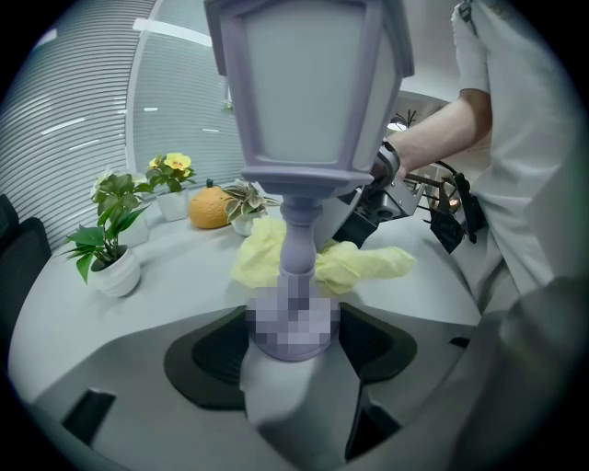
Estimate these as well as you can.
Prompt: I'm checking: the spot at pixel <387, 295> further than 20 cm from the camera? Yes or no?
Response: No

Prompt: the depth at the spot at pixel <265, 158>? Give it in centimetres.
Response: Roughly 3.7 cm

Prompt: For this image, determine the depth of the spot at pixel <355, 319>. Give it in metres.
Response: Roughly 0.069 m

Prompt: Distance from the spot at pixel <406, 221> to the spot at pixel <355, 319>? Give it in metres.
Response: Roughly 0.416 m

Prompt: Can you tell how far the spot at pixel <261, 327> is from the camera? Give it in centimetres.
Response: Roughly 7.7 cm

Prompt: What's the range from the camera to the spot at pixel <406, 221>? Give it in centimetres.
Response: Roughly 34.6 cm

